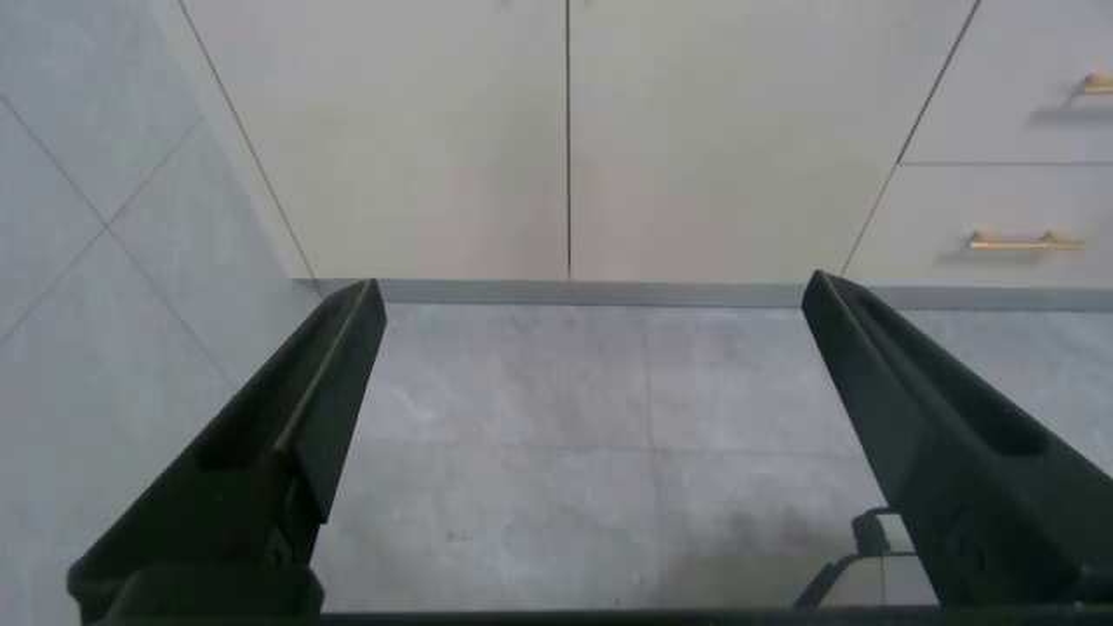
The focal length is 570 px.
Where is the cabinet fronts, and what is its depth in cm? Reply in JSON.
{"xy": [698, 120], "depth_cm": 69.8}
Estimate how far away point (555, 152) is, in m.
0.74
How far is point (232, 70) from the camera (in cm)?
66.5
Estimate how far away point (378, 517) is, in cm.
79.8
